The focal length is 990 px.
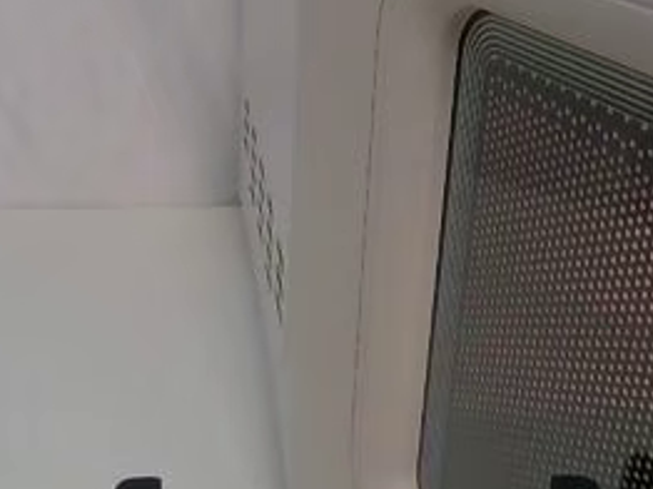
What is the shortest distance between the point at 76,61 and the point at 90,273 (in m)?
0.117

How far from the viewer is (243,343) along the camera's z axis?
1.502 ft

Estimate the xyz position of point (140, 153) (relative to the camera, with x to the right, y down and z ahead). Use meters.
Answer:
(-0.106, -0.052, 0.558)

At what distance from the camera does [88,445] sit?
38.8 centimetres

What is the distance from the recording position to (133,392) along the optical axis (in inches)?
16.52

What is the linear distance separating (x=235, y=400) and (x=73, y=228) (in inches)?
6.78

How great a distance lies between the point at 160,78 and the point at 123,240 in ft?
0.299

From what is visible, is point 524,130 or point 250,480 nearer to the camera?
point 524,130

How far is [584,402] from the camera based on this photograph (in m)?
0.187

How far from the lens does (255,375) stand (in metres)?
0.437

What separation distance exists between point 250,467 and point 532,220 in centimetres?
22.1

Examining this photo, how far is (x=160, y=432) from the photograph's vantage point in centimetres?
39.8

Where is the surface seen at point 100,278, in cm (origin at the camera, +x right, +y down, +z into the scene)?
(-11.3, 1.6, 49.7)

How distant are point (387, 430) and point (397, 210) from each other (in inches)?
2.55

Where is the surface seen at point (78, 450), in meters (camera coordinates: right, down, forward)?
(-0.096, 0.079, 0.386)

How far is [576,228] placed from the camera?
0.180 meters

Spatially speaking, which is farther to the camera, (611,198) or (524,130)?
(524,130)

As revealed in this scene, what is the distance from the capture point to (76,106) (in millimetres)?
539

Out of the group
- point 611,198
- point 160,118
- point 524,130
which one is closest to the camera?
point 611,198

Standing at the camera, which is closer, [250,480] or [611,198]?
[611,198]

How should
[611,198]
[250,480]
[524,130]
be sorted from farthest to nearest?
1. [250,480]
2. [524,130]
3. [611,198]

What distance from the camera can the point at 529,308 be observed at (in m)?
0.200

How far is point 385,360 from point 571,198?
91 mm
